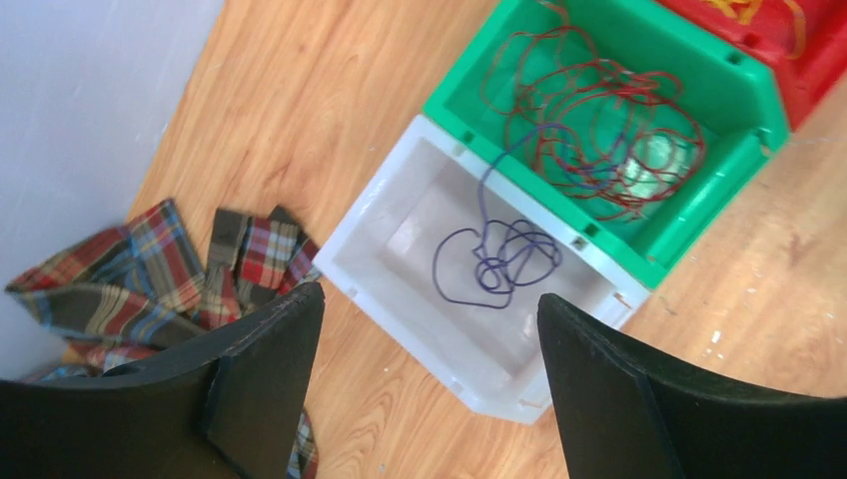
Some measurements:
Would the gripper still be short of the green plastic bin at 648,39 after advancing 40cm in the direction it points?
No
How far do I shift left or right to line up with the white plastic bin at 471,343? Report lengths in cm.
3.0cm right
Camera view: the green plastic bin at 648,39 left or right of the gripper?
Right
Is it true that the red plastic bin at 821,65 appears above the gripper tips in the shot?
Yes
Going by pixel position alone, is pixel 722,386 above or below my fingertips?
Below
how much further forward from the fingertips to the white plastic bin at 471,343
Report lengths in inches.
2.8in
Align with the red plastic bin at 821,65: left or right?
Right
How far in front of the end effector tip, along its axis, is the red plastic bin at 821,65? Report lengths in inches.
5.9in
